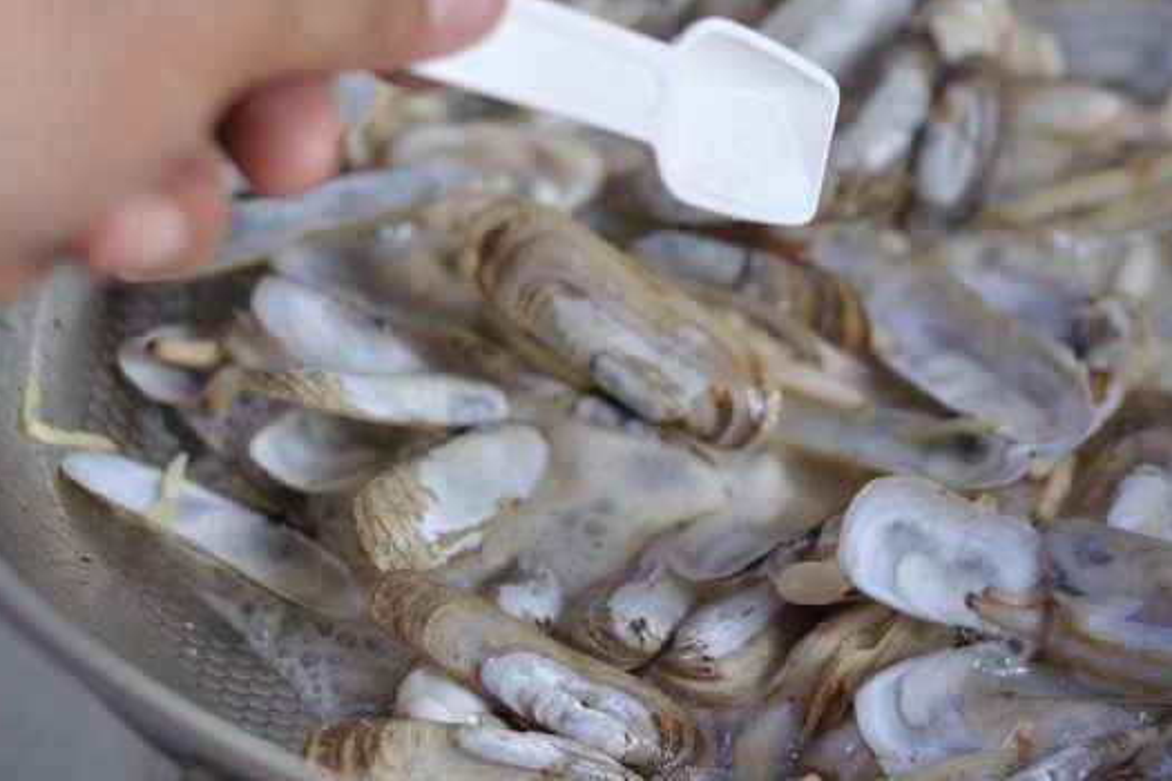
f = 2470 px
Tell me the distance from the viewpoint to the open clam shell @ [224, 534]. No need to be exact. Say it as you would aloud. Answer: Thirty-three centimetres.
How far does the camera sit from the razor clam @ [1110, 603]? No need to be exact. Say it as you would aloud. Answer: Thirty-one centimetres.
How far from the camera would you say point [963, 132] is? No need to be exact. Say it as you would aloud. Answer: Thirty-eight centimetres.
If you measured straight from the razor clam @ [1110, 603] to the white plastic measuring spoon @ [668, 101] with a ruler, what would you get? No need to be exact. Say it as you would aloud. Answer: Eight centimetres.
